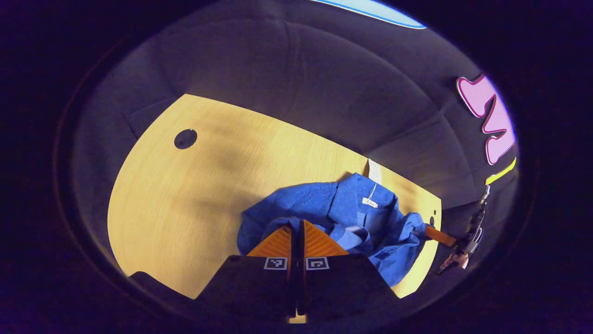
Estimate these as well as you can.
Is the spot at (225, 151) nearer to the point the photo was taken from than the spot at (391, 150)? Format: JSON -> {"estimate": true}
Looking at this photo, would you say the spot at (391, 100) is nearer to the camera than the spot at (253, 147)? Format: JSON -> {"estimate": true}
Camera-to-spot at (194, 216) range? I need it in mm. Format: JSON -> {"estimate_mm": 226}
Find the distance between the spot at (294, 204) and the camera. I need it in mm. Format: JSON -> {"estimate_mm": 282}
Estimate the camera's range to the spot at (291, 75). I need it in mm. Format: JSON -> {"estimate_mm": 240}
